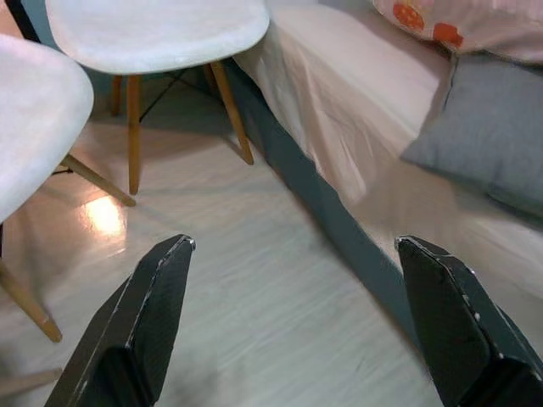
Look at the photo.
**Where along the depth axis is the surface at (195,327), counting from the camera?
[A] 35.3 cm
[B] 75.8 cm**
[B] 75.8 cm

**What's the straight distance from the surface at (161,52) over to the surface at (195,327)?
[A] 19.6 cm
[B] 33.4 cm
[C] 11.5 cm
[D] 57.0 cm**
[D] 57.0 cm

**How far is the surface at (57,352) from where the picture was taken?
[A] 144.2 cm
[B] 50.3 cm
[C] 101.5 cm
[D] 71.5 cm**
[D] 71.5 cm

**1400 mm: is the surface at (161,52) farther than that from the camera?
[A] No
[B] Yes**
[A] No

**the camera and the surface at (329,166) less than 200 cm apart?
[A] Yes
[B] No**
[A] Yes

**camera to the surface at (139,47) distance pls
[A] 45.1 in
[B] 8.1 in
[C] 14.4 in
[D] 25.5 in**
[D] 25.5 in

